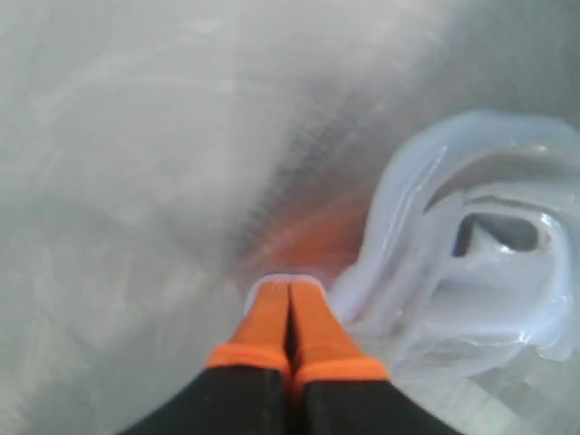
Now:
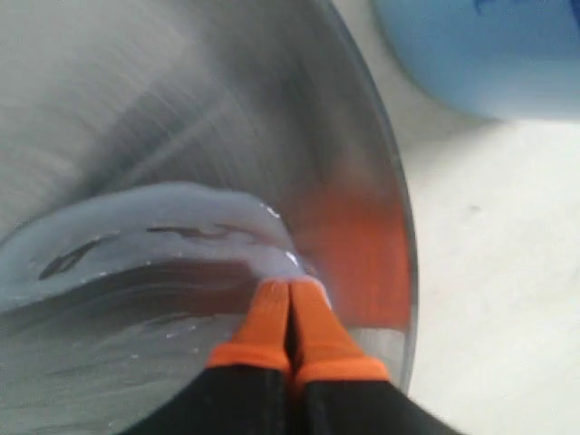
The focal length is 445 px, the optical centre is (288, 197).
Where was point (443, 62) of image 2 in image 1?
out of view
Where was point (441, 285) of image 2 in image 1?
out of view
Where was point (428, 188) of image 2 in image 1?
out of view
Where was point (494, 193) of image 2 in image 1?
out of view
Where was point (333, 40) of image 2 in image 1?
out of view
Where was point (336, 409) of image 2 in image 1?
on the gripper
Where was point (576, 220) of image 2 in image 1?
out of view
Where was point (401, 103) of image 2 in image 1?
out of view
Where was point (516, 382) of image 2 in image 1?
out of view
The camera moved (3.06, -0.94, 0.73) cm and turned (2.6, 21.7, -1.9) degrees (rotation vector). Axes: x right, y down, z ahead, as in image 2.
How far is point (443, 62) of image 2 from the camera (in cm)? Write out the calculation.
In image 1: out of view, so can't triangulate
Depth by eye: about 10.1 cm
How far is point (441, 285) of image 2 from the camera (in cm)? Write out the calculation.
In image 1: out of view, so can't triangulate
Depth by eye: about 13.5 cm
